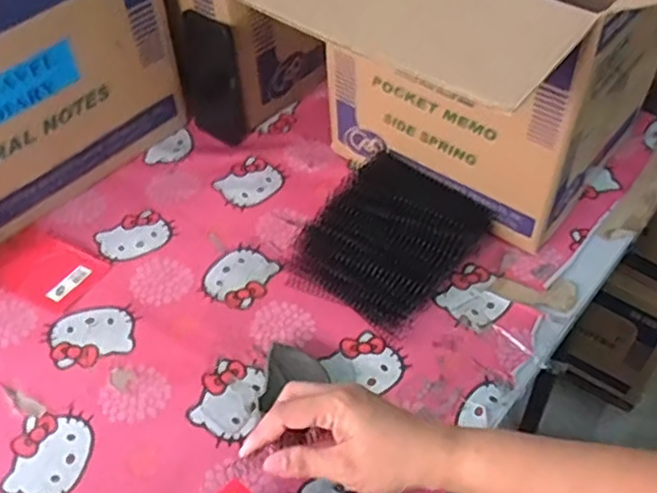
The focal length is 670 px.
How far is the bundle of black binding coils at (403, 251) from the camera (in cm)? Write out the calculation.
Edges: (434, 178), (338, 302)
Physical span ~ 17.6 cm
Span in the image = sqrt((434 - 338)**2 + (302 - 178)**2) = 157 px
Depth = focal length * physical span / span in the image = 670 * 17.6 / 157 = 75.1 cm
